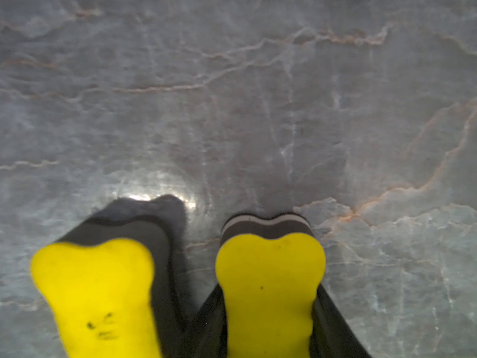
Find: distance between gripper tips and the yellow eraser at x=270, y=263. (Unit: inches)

From the fingertips, the distance to the yellow eraser at x=270, y=263 comes to 1.2 inches.

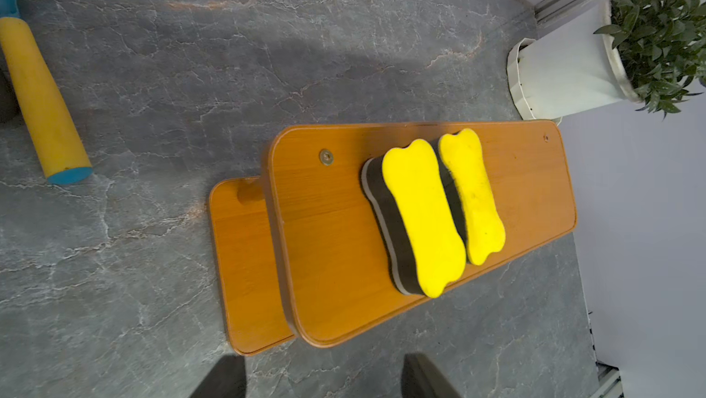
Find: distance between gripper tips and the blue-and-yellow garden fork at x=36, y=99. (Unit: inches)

From the fingertips, the distance to the blue-and-yellow garden fork at x=36, y=99 comes to 9.0 inches.

